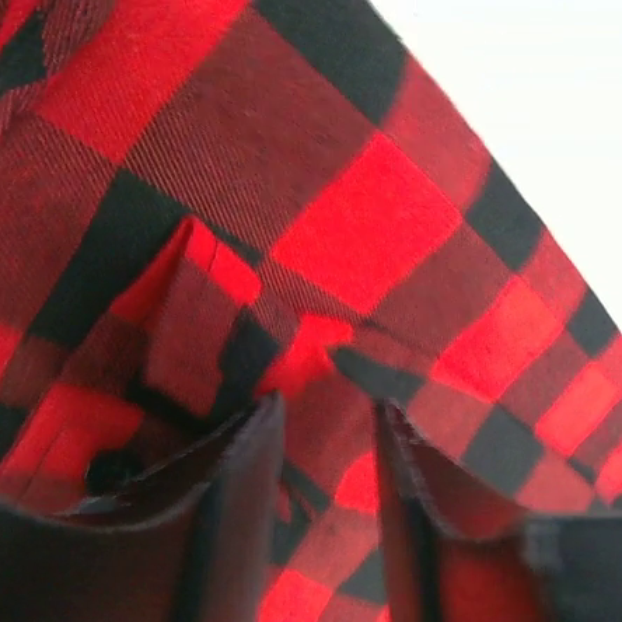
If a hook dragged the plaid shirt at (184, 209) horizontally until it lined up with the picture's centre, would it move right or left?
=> Right
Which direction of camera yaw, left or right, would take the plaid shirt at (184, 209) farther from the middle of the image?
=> Right
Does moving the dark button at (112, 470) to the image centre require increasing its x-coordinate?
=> Yes
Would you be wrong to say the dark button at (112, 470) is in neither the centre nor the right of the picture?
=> No
